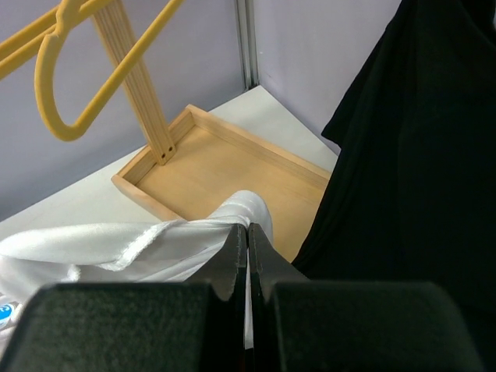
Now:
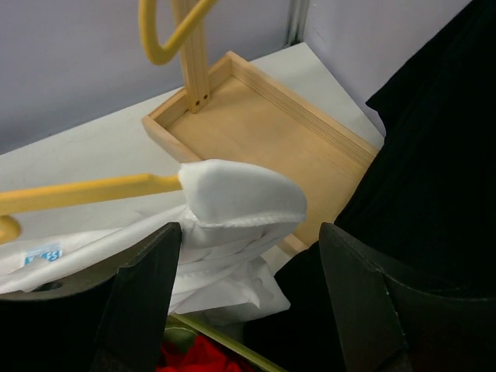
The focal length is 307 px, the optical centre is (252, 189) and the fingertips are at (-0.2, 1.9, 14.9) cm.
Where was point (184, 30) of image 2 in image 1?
[92, 107]
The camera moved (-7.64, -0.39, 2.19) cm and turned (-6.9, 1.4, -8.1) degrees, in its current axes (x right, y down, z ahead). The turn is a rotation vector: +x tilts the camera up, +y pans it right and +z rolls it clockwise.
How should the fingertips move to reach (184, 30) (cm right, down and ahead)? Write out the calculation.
Match in image 1: (92, 107)
Lens distortion: small
With the camera's turn undone = (92, 107) rotated by (6.9, -1.4, 8.1) degrees = (91, 41)
Parallax in x = 91 − 184 = -93 px
Pixels from centre = 91 − 252 = -161 px
Depth = (focal length × move right − pixels from centre × move ahead) ÷ parallax = (307 × (-7.64) − (-161) × 2.19) ÷ (-93) = (-2345.48 − (-352.59)) ÷ (-93) = -1992.89 ÷ (-93) = 21.4 cm
Right of the camera ≈ -4.8 cm
Down from the camera ≈ -11.2 cm
Offset = (right, down, depth) − fingertips = (-4.8, -11.2, 21.4) − (-0.2, 1.9, 14.9) = (-4.6, -13.1, 6.5) cm
Would closing now pinch that exact spot? no
